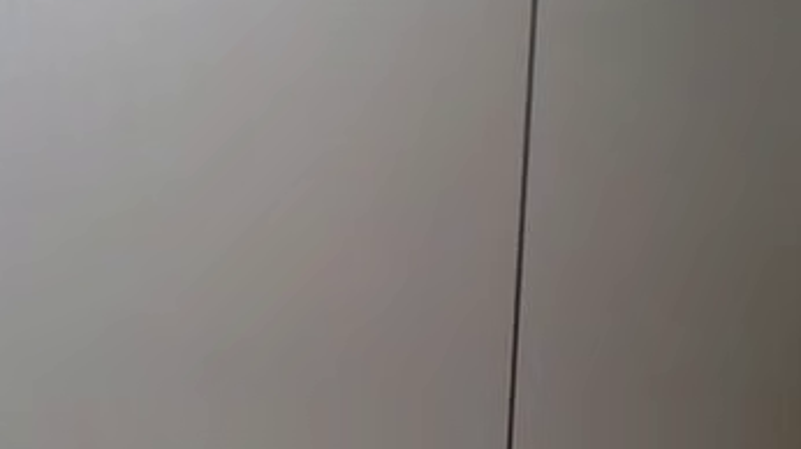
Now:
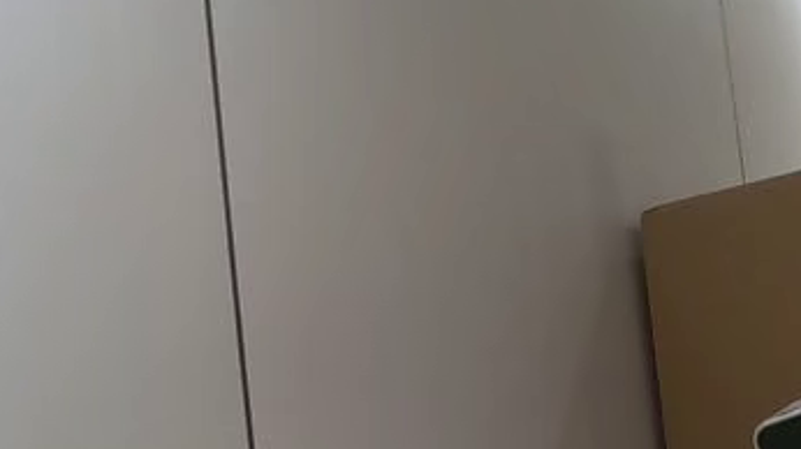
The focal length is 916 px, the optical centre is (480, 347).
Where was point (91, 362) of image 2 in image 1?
[387, 300]
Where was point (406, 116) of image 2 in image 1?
[704, 102]
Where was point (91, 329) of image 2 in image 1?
[392, 270]
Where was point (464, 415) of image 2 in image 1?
[711, 410]
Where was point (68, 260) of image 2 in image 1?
[382, 203]
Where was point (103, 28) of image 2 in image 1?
out of view
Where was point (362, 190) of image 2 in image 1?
[650, 172]
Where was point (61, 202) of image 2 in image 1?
[384, 149]
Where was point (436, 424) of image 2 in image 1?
[683, 414]
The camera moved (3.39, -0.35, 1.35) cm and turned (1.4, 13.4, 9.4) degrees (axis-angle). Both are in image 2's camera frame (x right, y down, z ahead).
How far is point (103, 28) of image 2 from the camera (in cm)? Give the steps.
In image 1: out of view, so can't triangulate
Depth ≈ 53.3 cm
